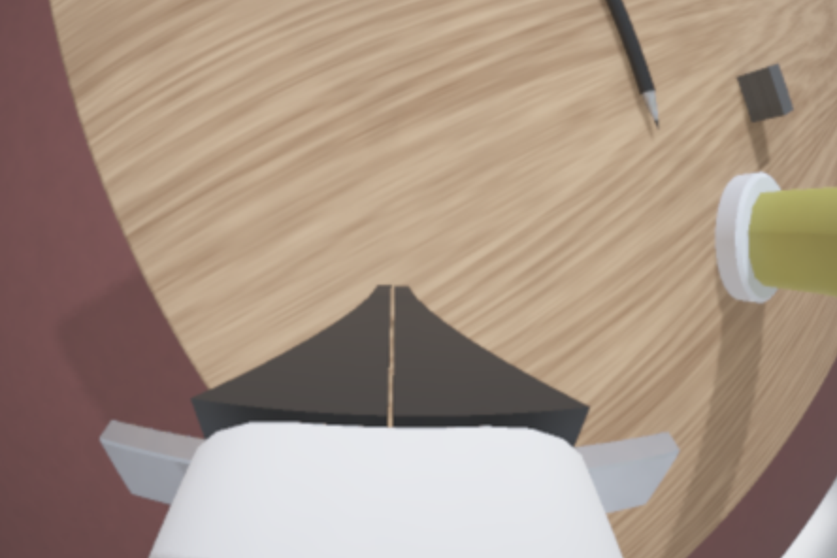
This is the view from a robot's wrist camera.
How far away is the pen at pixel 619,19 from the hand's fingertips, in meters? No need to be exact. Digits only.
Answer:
0.20
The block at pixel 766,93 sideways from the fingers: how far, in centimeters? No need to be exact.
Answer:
27 right
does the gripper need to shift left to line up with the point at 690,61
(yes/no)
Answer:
No
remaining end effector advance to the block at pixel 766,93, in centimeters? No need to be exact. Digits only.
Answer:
11
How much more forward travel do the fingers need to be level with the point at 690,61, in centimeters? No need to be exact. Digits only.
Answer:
13
